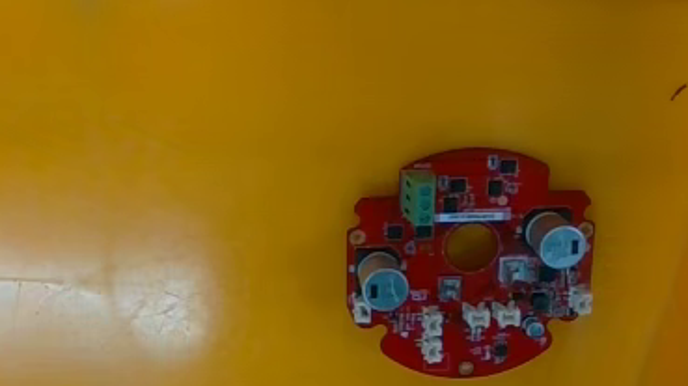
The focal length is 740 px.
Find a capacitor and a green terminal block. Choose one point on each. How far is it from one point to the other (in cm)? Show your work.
Capacitor: at (550, 237), depth: about 25.1 cm
Green terminal block: at (418, 193), depth: about 25.3 cm
Offset across the image: about 4.8 cm
Depth offset = 25.3 - 25.1 = 0.2 cm
Distance = sqrt(offset across the image^2 + depth offset^2) = sqrt(4.8^2 + 0.2^2) = 4.8 cm
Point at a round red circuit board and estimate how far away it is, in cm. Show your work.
Location: (461, 261)
Edges: (347, 263), (591, 263)
Size in the image = 591 - 347 = 244 px
Physical size: about 9.0 cm
Distance from the camera = focal length * physical size / size in the image = 740 * 9.0 / 244 = 27.3 cm
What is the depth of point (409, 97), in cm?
25.3
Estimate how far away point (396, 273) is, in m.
0.252
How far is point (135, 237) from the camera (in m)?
0.273
